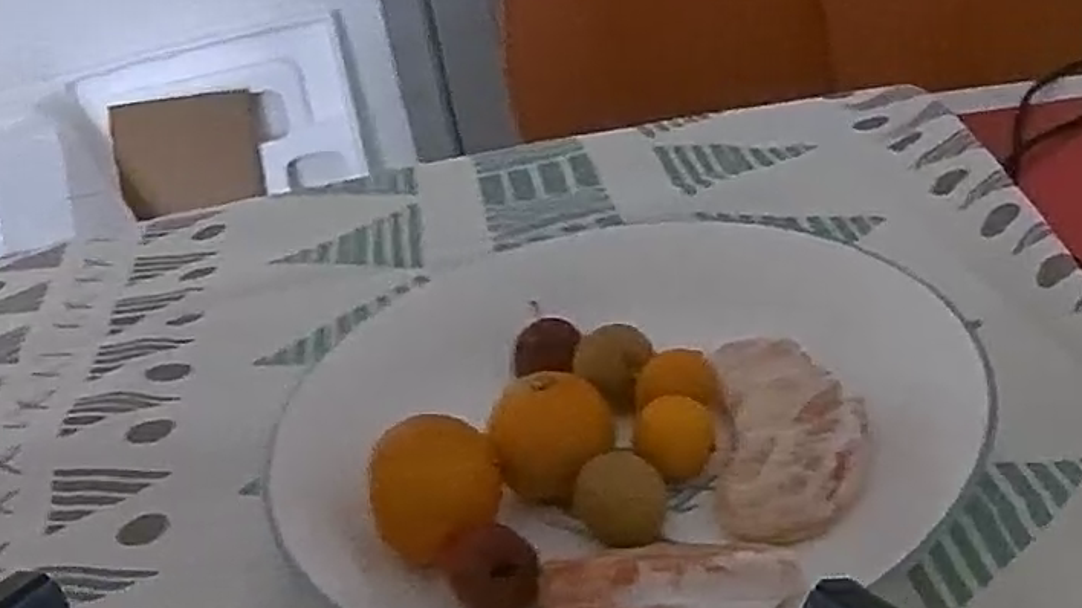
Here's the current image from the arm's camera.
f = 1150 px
(1) I'm about to grab the orange at column 433, row 471. How wide is it in inches?
Solution: ~1.5 inches
(2) Which is further into the scene, the white plate or the dark red fruit at column 491, row 567?
Solution: the white plate
